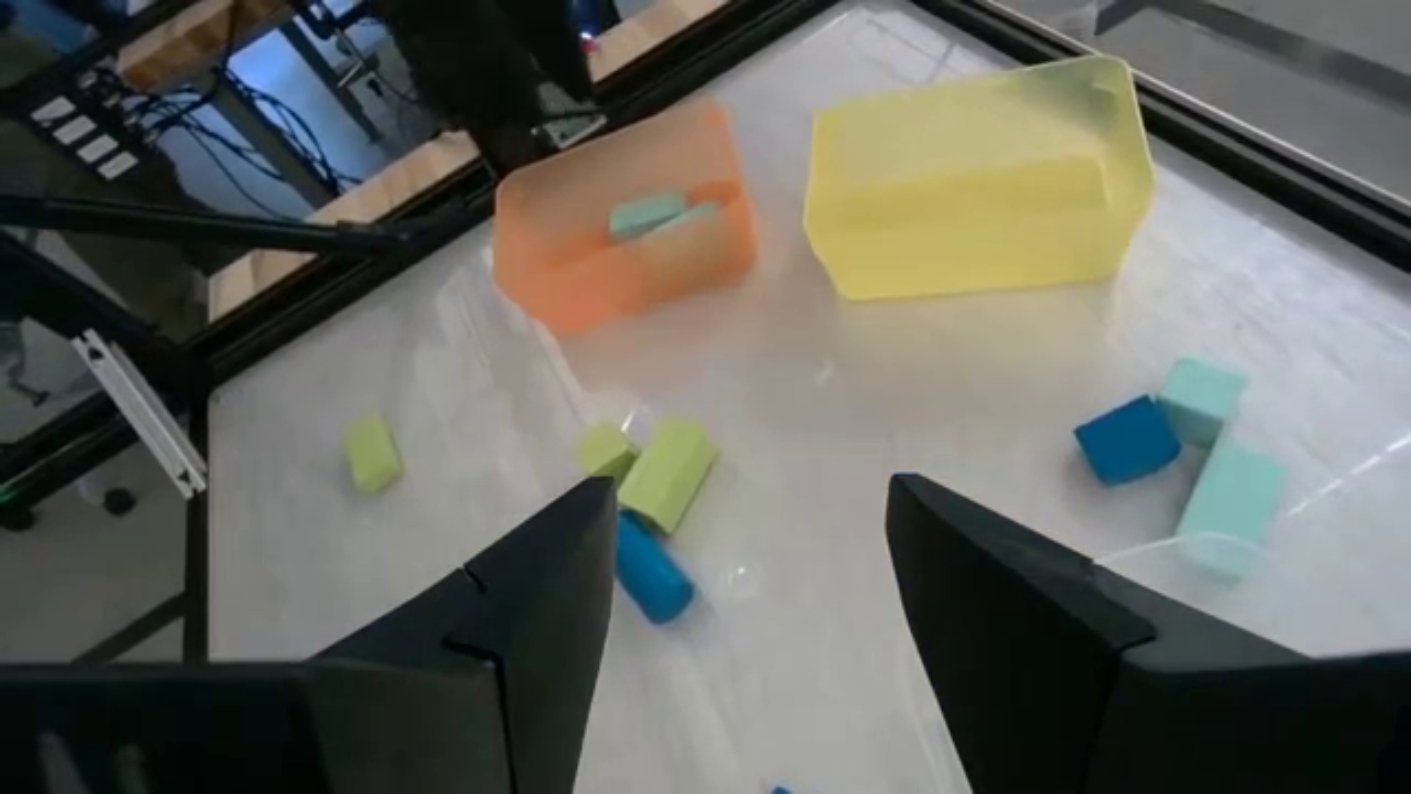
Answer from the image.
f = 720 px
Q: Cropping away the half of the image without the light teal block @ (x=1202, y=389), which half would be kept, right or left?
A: right
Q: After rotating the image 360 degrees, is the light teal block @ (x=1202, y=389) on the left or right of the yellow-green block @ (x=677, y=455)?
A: right
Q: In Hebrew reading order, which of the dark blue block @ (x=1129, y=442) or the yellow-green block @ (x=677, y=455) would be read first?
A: the dark blue block
